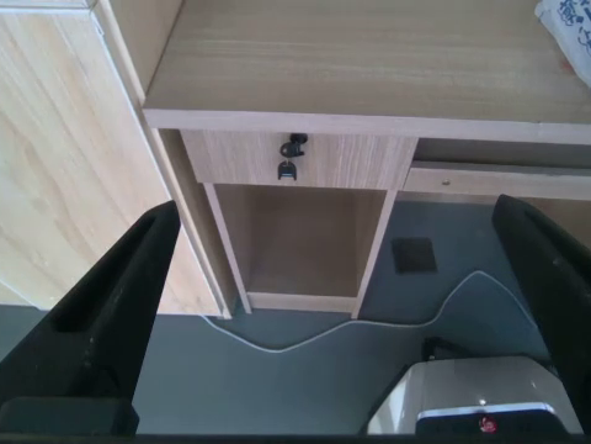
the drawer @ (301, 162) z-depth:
0.49 m
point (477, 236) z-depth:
1.10 m
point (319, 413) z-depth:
0.87 m
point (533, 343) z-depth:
0.95 m
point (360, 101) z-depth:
0.43 m
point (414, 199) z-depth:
1.16 m
